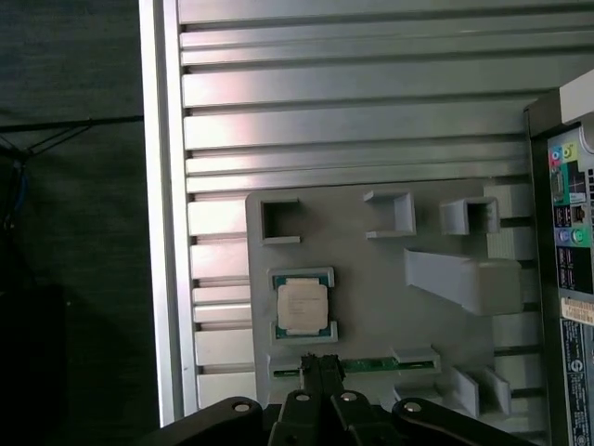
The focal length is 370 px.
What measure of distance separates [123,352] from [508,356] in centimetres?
113.3

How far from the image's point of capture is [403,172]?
342 millimetres

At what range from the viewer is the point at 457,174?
342 millimetres

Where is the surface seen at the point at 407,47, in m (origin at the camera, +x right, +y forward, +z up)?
(0.106, 0.343, 0.168)

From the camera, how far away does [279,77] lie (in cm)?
34.3

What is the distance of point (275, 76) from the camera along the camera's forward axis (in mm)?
343

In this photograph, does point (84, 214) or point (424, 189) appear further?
point (84, 214)

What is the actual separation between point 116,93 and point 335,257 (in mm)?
1156

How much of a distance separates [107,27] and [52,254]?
76.0 cm

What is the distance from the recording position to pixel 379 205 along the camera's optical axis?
13.18 inches

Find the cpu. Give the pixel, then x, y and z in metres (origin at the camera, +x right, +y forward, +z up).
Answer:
(303, 308), at (0.007, 0.317, -0.070)

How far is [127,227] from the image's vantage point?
1.17 m

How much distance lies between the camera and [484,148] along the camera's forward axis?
34.2cm

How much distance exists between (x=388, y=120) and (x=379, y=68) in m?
0.05

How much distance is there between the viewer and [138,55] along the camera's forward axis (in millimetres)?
1195

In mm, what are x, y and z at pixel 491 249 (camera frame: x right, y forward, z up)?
(182, 340, -21)

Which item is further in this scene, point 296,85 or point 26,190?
point 26,190
